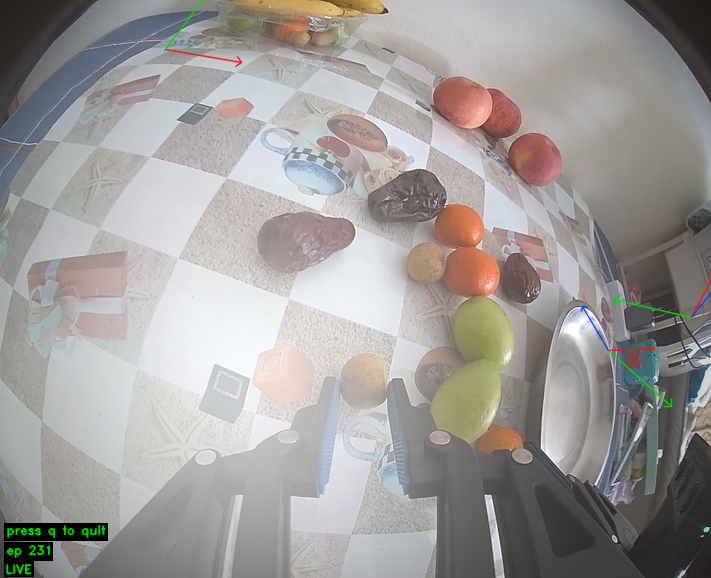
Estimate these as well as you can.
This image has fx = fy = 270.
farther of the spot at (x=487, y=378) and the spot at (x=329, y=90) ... The spot at (x=329, y=90).
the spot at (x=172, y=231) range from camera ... 12.5 centimeters.
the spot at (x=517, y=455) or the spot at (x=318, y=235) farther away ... The spot at (x=318, y=235).
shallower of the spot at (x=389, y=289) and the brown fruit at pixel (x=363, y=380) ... The brown fruit at pixel (x=363, y=380).
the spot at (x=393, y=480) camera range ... 14.0 centimeters.
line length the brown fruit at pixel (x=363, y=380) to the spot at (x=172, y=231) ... 13.4 centimeters.
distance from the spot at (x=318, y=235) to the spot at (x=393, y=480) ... 14.4 centimeters.
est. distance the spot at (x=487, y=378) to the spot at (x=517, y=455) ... 7.7 centimeters.
